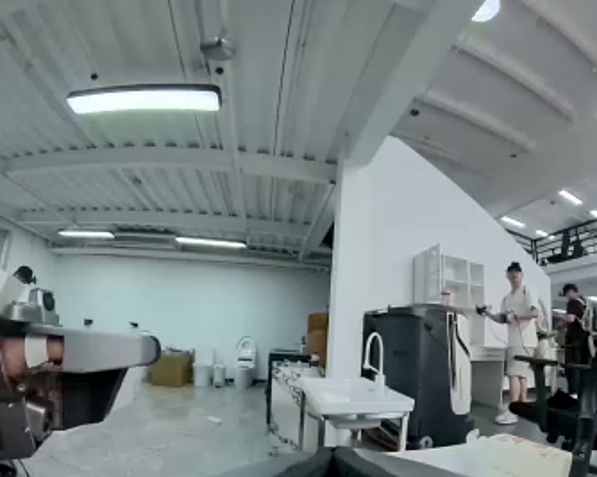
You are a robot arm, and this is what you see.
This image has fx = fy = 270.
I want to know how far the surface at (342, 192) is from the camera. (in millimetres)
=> 2381 millimetres.
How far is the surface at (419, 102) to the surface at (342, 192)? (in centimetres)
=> 454.8 centimetres.
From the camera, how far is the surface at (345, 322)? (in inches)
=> 79.7 inches.
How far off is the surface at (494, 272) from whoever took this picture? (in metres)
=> 3.378 metres.
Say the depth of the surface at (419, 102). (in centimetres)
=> 546.3 centimetres.
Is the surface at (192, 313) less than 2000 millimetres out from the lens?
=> Nope.
